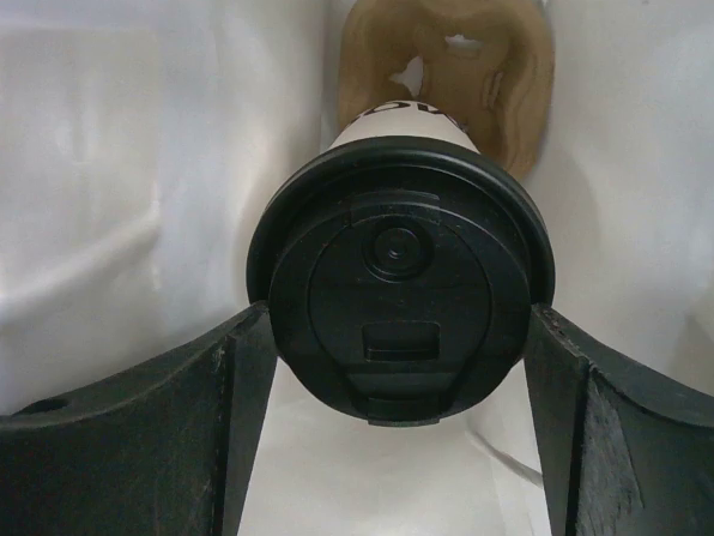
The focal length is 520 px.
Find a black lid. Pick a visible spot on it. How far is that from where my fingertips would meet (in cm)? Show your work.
Where the fingertips would meet: at (399, 315), depth ≈ 14.9 cm
Black lid: at (399, 260), depth ≈ 12.9 cm
Forward = object depth - fingertip depth = 12.9 - 14.9 = -2.0 cm
Right of the fingertips ≈ 0.1 cm
Down from the fingertips ≈ -1.6 cm
Total distance = sqrt(forward^2 + right^2 + down^2) = sqrt((-2.0)^2 + 0.1^2 + (-1.6)^2) = 2.6 cm
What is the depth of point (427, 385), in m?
0.148
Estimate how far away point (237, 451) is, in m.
0.116
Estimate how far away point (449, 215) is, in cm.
12.4
